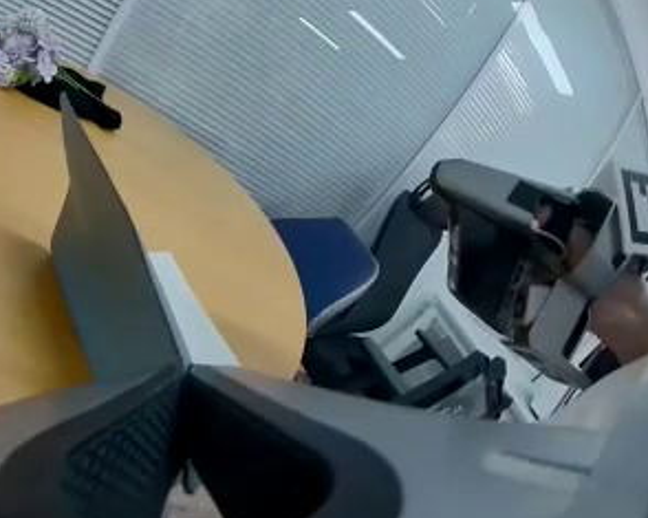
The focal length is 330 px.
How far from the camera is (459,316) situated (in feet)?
5.729

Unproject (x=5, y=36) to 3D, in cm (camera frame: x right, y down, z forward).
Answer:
(-48.0, -36.0, 28.3)

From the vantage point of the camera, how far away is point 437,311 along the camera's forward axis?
1.719 metres

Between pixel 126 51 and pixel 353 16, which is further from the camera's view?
pixel 353 16

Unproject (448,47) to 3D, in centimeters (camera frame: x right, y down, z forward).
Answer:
(49.5, -71.0, 109.9)

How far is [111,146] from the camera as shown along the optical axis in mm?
462

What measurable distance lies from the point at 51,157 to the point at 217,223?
29.9 cm

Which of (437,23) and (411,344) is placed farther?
(411,344)

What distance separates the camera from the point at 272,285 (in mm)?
542

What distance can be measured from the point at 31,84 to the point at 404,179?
4.132ft

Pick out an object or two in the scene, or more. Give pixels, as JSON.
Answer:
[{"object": "cover", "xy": [109, 254]}]

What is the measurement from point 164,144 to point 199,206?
24.2 centimetres

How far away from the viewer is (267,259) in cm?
61.0

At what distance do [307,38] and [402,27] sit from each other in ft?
1.111

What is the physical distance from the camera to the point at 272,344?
1.365 feet

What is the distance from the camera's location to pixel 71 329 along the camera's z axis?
20.3 centimetres

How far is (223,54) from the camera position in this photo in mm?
839

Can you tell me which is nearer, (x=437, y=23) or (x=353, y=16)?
(x=353, y=16)
